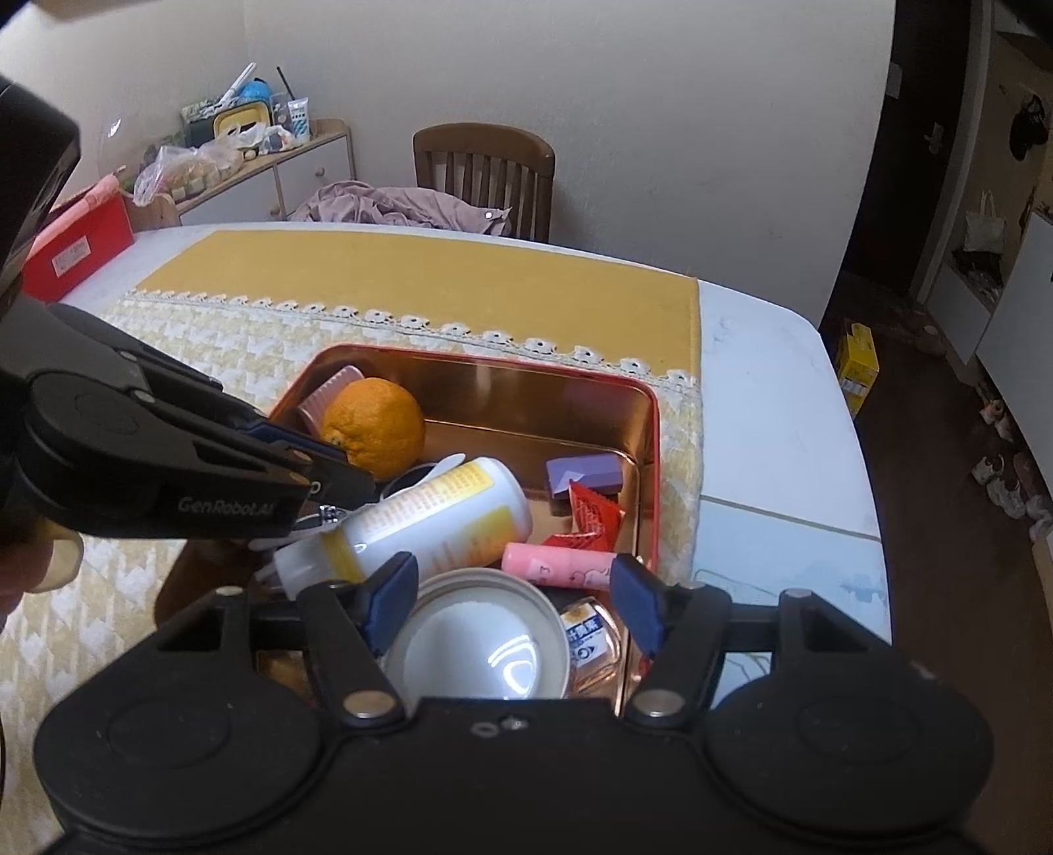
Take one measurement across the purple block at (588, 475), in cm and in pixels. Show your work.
Actual span ≈ 3.8 cm
Edges: (548, 479), (621, 472)
Span in the image = √((621 − 548)² + (479 − 472)²) = 73 px
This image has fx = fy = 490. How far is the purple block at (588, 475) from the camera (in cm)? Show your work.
Distance from the camera = focal length × actual span ÷ span in the image = 490 × 3.8 ÷ 73 = 25.5 cm
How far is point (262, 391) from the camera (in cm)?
32.8
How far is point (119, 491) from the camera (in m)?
0.075
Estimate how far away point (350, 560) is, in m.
0.179
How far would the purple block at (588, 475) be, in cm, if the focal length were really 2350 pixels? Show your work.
Distance from the camera = focal length × actual span ÷ span in the image = 2350 × 3.8 ÷ 73 = 122.3 cm
